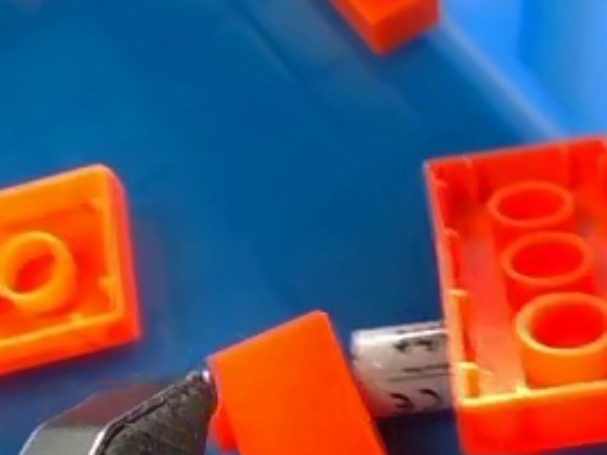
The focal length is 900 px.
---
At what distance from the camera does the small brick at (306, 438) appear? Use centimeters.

12.8 cm

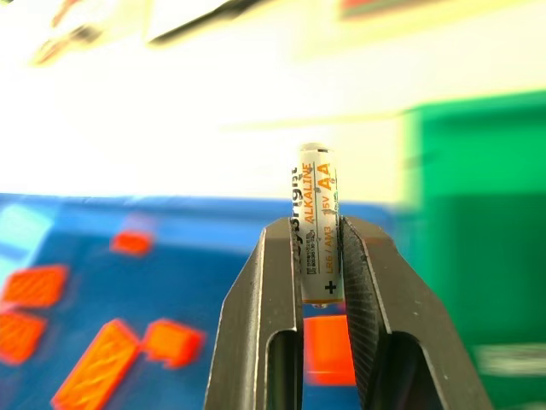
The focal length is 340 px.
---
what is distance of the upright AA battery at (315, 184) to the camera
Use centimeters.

9.4 cm

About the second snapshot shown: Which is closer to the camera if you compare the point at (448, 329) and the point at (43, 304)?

the point at (448, 329)

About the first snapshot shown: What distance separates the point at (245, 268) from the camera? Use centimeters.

16.5 cm

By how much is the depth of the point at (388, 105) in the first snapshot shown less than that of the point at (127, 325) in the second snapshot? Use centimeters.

5.4 cm

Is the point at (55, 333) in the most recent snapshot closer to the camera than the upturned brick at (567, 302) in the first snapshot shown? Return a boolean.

false

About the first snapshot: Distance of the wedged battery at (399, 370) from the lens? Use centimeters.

13.5 cm

